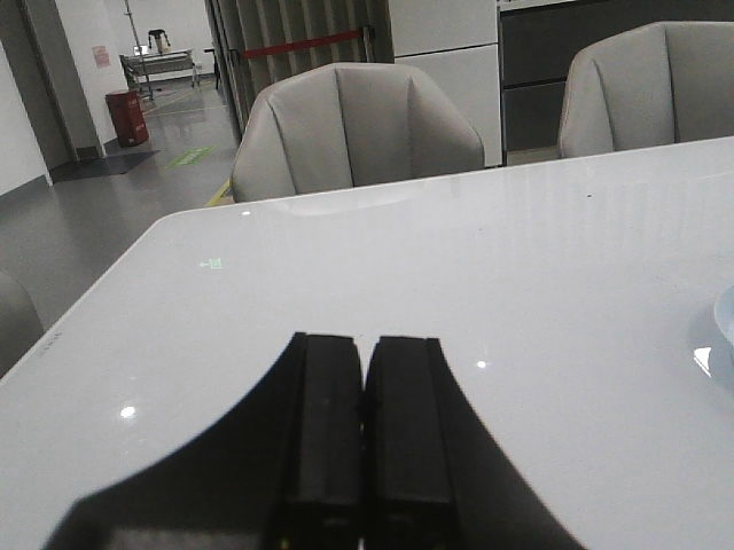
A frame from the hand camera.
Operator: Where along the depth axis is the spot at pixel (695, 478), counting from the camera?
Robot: About 0.304 metres.
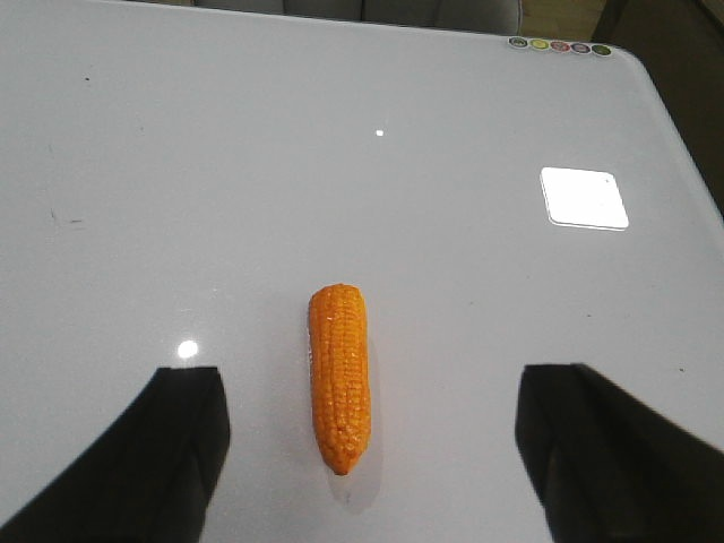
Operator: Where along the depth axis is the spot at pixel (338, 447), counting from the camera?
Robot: About 0.352 metres.
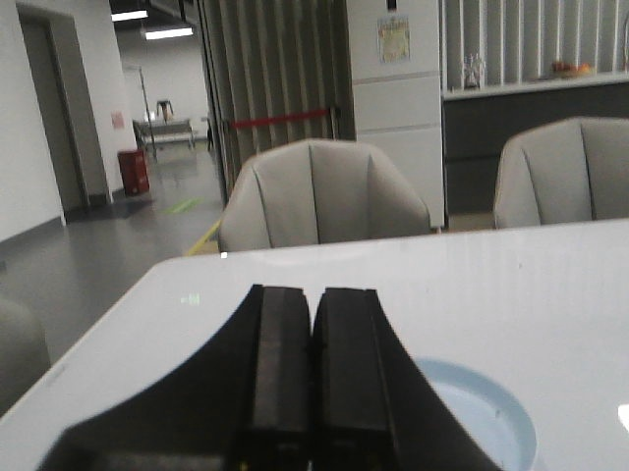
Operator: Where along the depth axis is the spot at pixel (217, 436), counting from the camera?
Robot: About 0.065 metres.
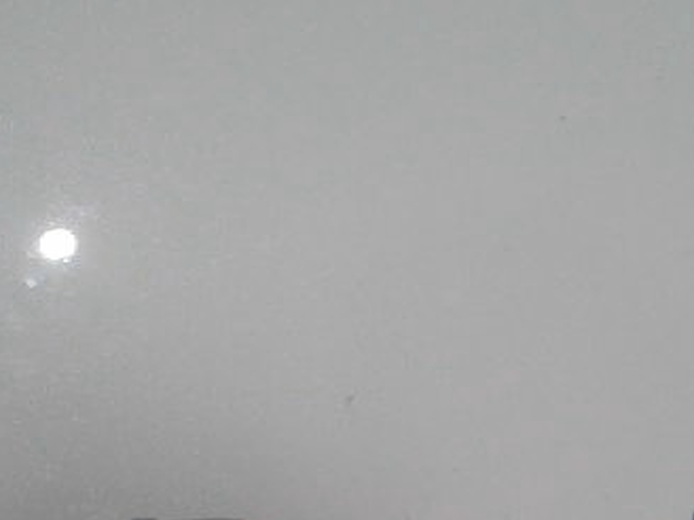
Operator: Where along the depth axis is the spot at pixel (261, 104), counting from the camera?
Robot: About 0.505 metres.
